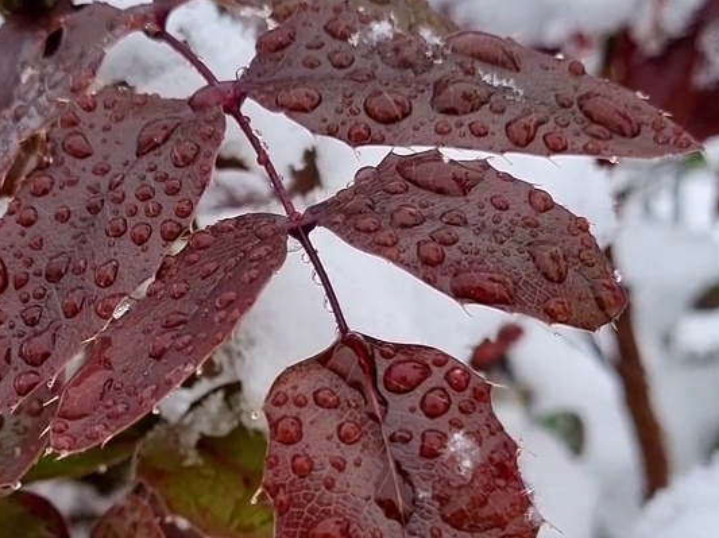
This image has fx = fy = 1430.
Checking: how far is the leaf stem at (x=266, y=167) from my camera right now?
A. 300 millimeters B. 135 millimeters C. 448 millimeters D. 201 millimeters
D. 201 millimeters

